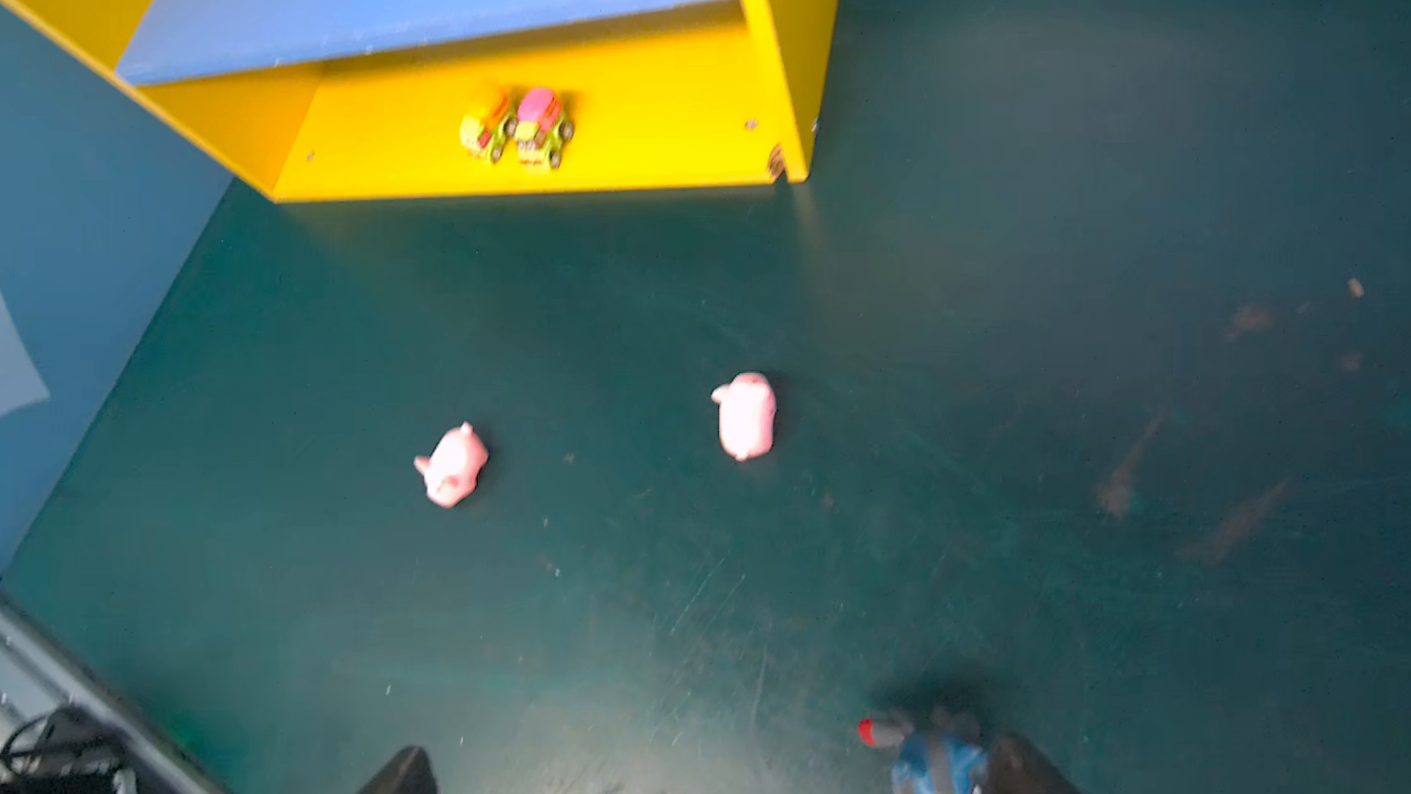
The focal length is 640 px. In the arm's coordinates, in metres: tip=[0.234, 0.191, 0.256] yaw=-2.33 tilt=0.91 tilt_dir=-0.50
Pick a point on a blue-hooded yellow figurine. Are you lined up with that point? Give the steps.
Blue-hooded yellow figurine: at (937, 776)
Spot straight below the gripper: (845, 722)
Error right in the image: about 0.038 m
Error up in the image: about -0.016 m
Image right, in the arm's axes = (cos(yaw), sin(yaw)) = (cos(-2.33), sin(-2.33)) = (-0.688, -0.725)
Image up, in the arm's axes = (-sin(yaw), cos(yaw)) = (0.725, -0.688)
Move = error right * image right + error up * image up = 0.038 * (-0.688, -0.725) + (-0.016) * (0.725, -0.688) = (-0.038, -0.017) m
Goal = tip + move = (0.234, 0.191) + (-0.038, -0.017) = (0.196, 0.174) m
Distance to move = sqrt((-0.038)^2 + (-0.017)^2) = 0.042 m
Lined up (within 0.02 m)? 0.042 >= 0.02, so no
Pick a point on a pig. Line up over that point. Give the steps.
Pig: at (450, 468)
Spot straight below the gripper: (845, 722)
Error right in the image: about -0.233 m
Error up in the image: about 0.140 m
Image right, in the arm's axes = (cos(yaw), sin(yaw)) = (cos(-2.33), sin(-2.33)) = (-0.688, -0.725)
Image up, in the arm's axes = (-sin(yaw), cos(yaw)) = (0.725, -0.688)
Move = error right * image right + error up * image up = -0.233 * (-0.688, -0.725) + 0.140 * (0.725, -0.688) = (0.262, 0.073) m
Goal = tip + move = (0.234, 0.191) + (0.262, 0.073) = (0.496, 0.264) m
Distance to move = sqrt(0.262^2 + 0.073^2) = 0.272 m
Lined up already (within 0.02 m)? 0.272 >= 0.02, so no
